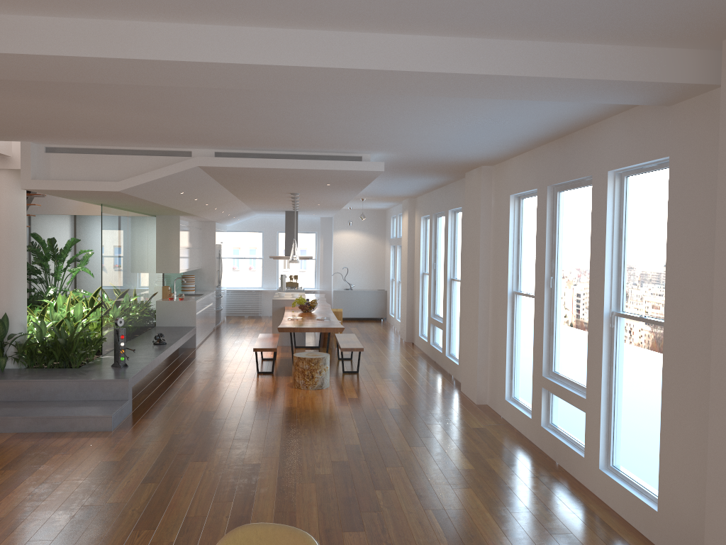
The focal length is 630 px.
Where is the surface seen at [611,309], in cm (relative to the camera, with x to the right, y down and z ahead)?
(177, 26, 447)

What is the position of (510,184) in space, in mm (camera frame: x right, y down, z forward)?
(1520, -900, 6466)

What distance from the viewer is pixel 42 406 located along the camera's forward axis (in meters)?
6.21

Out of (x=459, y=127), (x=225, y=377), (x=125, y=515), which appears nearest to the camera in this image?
(x=125, y=515)

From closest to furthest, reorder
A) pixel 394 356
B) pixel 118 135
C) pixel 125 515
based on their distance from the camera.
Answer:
pixel 125 515
pixel 118 135
pixel 394 356

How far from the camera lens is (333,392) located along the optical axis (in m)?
7.65

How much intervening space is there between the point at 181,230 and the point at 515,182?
6515 millimetres

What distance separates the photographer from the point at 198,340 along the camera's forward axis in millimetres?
11055

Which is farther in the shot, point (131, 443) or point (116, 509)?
point (131, 443)

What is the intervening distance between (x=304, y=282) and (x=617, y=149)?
12363 mm

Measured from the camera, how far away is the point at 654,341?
3979mm

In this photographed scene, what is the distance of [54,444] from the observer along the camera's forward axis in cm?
553

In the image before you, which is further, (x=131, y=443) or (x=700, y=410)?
(x=131, y=443)

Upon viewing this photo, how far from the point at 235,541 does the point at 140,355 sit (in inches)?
239

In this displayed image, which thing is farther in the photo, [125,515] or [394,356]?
[394,356]

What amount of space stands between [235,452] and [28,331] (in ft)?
11.9

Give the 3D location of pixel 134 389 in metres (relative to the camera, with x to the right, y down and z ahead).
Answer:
(-2.78, 1.43, 7.65)

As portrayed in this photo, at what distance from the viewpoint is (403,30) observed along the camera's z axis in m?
2.97

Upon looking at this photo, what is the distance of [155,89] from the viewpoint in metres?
3.82

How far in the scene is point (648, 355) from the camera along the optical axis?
4.04m

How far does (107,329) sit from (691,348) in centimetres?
685

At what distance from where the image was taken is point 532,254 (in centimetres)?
616

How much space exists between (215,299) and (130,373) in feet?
21.7
